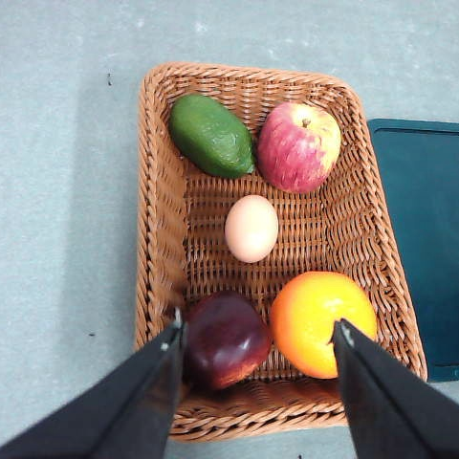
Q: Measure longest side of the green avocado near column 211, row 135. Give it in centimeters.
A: approx. 8.7 cm
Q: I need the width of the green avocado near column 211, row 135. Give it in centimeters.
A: approx. 5.5 cm
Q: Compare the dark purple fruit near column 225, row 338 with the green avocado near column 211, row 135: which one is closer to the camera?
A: the dark purple fruit
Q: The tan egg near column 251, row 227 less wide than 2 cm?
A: nope
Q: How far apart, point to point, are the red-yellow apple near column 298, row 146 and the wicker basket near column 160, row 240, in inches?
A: approx. 5.2 in
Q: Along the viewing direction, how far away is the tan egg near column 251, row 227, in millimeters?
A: approx. 343 mm
